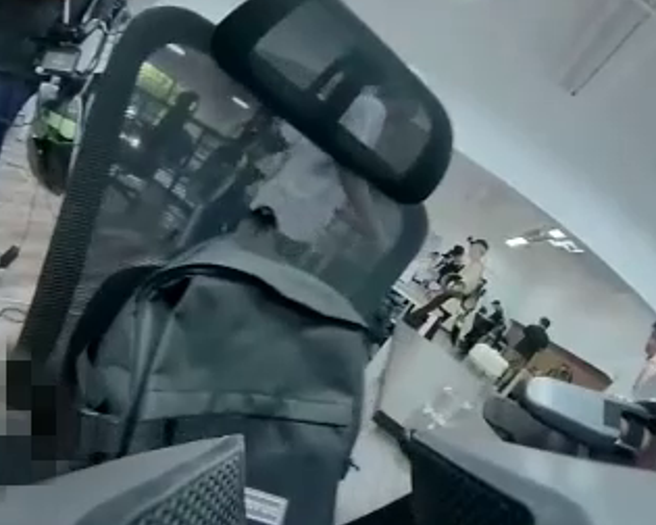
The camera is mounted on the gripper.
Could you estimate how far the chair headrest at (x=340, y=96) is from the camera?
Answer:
40.1cm
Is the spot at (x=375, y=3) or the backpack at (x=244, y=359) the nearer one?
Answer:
the backpack at (x=244, y=359)
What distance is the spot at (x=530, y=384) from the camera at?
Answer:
17.9cm
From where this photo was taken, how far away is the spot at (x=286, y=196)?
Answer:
42.6cm
